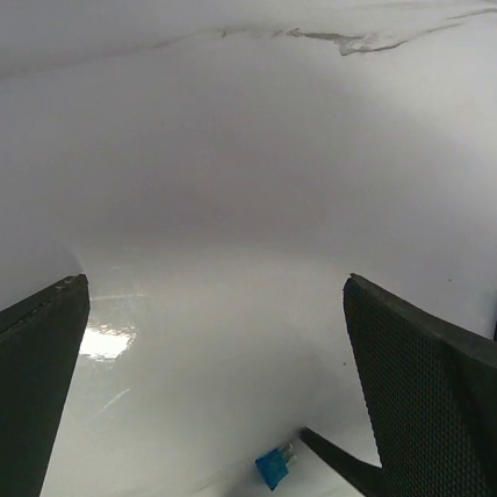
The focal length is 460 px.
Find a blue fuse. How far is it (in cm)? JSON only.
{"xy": [275, 462], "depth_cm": 21.3}
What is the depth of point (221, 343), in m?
0.184
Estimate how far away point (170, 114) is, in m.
0.149
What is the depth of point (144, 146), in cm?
14.8
